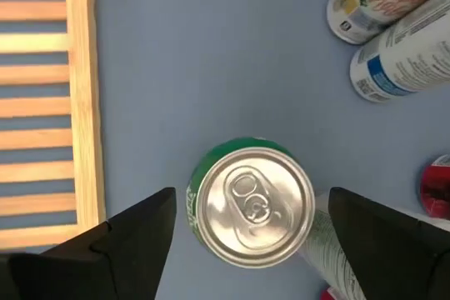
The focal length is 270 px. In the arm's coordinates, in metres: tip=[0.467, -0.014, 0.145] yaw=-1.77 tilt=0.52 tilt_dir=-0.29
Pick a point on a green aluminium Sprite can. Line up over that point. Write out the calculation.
Green aluminium Sprite can: at (251, 195)
Spot straight below the gripper: (248, 200)
Offset right in the image ≈ 0.002 m
Offset up in the image ≈ 0.002 m
Image right, in the arm's axes = (cos(yaw), sin(yaw)) = (cos(-1.77), sin(-1.77)) = (-0.198, -0.980)
Image up, in the arm's axes = (-sin(yaw), cos(yaw)) = (0.980, -0.198)
Move = offset right × image right + offset up × image up = 0.002 × (-0.198, -0.980) + 0.002 × (0.980, -0.198) = (0.002, -0.002) m
New position = tip + move = (0.467, -0.014) + (0.002, -0.002) = (0.469, -0.016) m
Distance to move = √(0.002² + (-0.002)²) = 0.003 m
Lined up before the move (within 0.02 m)? 0.003 < 0.02, so yes
